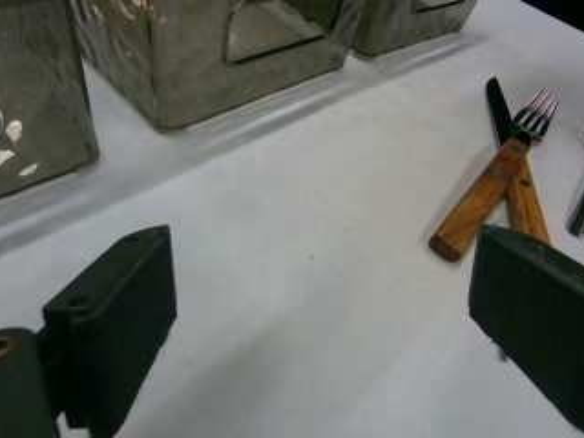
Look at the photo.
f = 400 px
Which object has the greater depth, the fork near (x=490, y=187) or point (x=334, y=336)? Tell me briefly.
The fork near (x=490, y=187) is more distant.

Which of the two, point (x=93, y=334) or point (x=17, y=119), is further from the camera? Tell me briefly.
Looks like point (x=17, y=119).

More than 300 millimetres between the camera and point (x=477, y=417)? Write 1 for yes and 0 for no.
0

